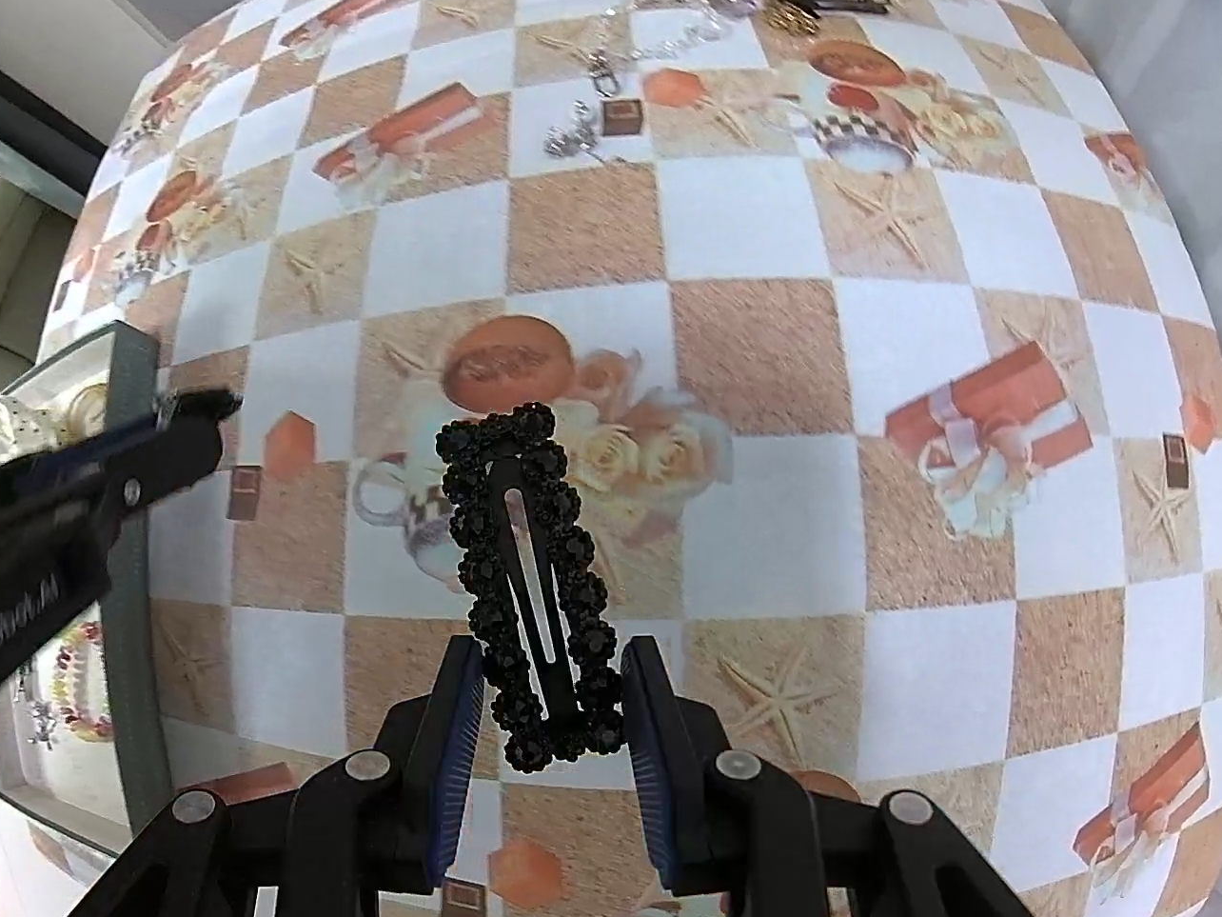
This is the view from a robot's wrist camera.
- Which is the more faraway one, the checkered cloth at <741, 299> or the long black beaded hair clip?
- The checkered cloth.
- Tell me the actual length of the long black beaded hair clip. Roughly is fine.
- 8 centimetres.
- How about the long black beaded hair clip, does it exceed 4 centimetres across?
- No.
